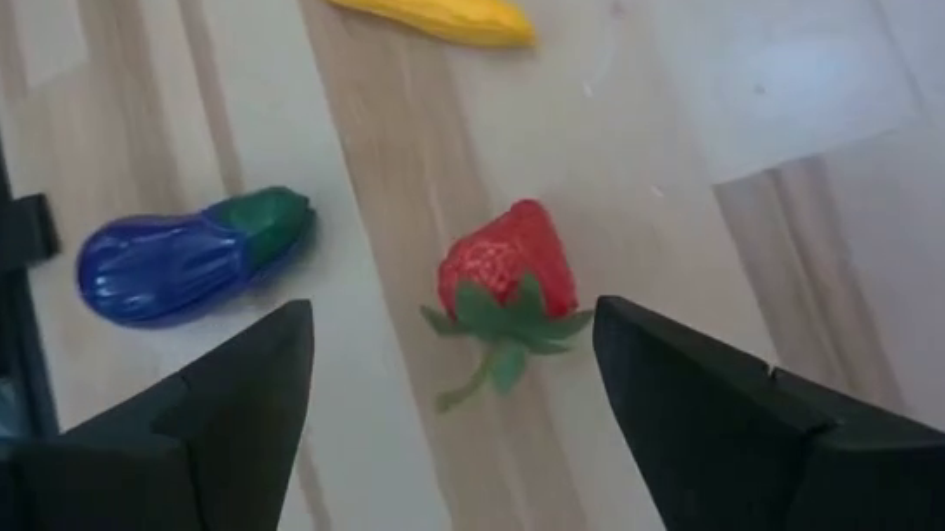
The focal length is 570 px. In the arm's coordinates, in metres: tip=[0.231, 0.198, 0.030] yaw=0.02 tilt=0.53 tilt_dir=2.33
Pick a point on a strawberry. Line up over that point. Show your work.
Strawberry: pixel (506, 276)
Spot straight below the gripper: (475, 309)
Gap right in the picture ≈ 0.006 m
Gap up in the picture ≈ 0.007 m
Picture right, in the arm's axes = (cos(yaw), sin(yaw)) = (cos(0.02), sin(0.02)) = (1.000, 0.020)
Picture up, in the arm's axes = (-sin(yaw), cos(yaw)) = (-0.020, 1.000)
Move = gap right * picture right + gap up * picture up = 0.006 * (1.000, 0.020) + 0.007 * (-0.020, 1.000) = (0.006, 0.007) m
Goal = tip + move = (0.231, 0.198) + (0.006, 0.007) = (0.237, 0.205) m
Distance to move = sqrt(0.006^2 + 0.007^2) = 0.009 m
Lined up to begin with (within 0.02 m)? 0.009 < 0.02, so yes
